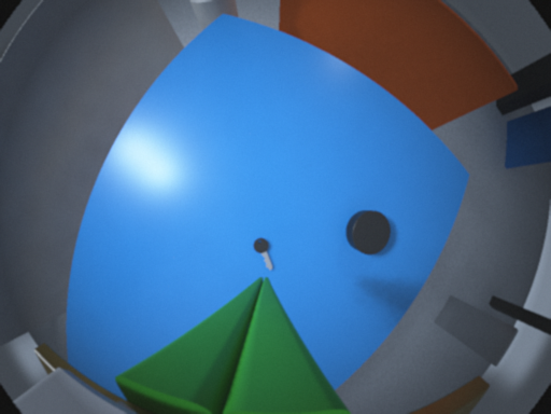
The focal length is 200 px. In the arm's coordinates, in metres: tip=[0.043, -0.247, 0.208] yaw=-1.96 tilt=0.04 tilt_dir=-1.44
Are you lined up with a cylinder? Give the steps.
Cylinder: pixel (368, 232)
Where the gripper would land: (268, 248)
Gap right in the picture: about 0.117 m
Gap up in the picture: about 0.021 m
Picture right, in the arm's axes = (cos(yaw), sin(yaw)) = (cos(-1.96), sin(-1.96)) = (-0.379, -0.925)
Picture up, in the arm's axes = (-sin(yaw), cos(yaw)) = (0.925, -0.379)
Move = gap right * picture right + gap up * picture up = 0.117 * (-0.379, -0.925) + 0.021 * (0.925, -0.379) = (-0.025, -0.116) m
Target = tip + move = (0.043, -0.247) + (-0.025, -0.116) = (0.018, -0.363) m
Length of the move = sqrt((-0.025)^2 + (-0.116)^2) = 0.119 m
Lined up (within 0.02 m)? 0.119 >= 0.02, so no
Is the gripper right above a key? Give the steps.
Key: pixel (263, 250)
Where the gripper would land: (268, 248)
Gap right in the picture: about -0.006 m
Gap up in the picture: about -0.002 m
Picture right, in the arm's axes = (cos(yaw), sin(yaw)) = (cos(-1.96), sin(-1.96)) = (-0.379, -0.925)
Picture up, in the arm's axes = (-sin(yaw), cos(yaw)) = (0.925, -0.379)
Move = gap right * picture right + gap up * picture up = -0.006 * (-0.379, -0.925) + (-0.002) * (0.925, -0.379) = (0.000, 0.006) m
Target = tip + move = (0.043, -0.247) + (0.000, 0.006) = (0.043, -0.241) m
Length of the move = sqrt(0.000^2 + 0.006^2) = 0.006 m
Lined up (within 0.02 m)? 0.006 < 0.02, so yes
